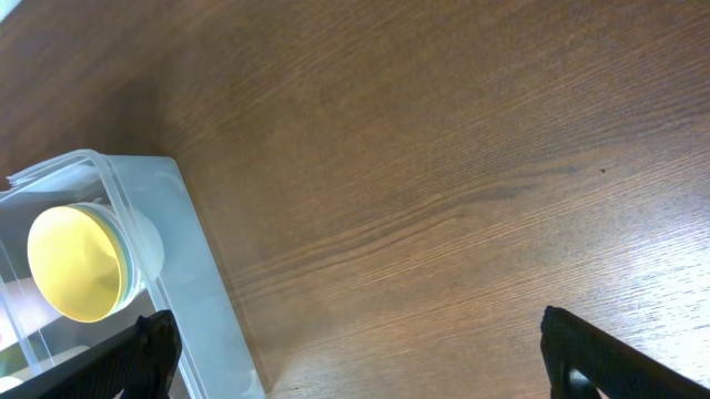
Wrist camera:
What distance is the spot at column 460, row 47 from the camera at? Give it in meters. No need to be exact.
~0.29 m
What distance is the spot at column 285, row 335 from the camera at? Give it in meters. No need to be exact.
~0.38 m
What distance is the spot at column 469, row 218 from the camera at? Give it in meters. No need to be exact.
~0.31 m
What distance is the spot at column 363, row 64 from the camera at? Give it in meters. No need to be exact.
~0.31 m
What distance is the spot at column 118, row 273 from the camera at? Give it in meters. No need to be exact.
~0.34 m
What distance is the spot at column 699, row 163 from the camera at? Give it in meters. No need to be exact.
~0.26 m
